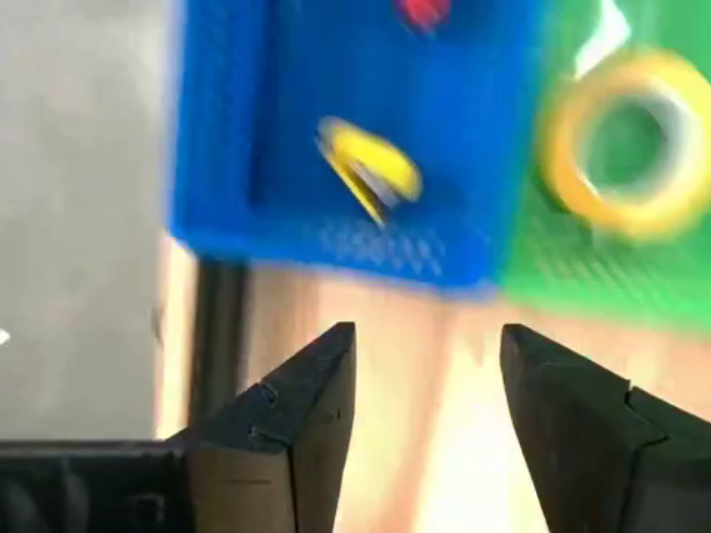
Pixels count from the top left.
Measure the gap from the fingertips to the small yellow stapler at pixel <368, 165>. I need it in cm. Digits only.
10.4
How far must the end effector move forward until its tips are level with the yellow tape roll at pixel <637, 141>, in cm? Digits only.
9.1
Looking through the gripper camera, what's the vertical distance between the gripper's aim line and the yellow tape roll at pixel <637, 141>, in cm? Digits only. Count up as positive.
4.0
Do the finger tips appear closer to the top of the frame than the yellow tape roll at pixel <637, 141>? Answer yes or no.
No
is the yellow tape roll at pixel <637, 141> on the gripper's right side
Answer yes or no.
Yes
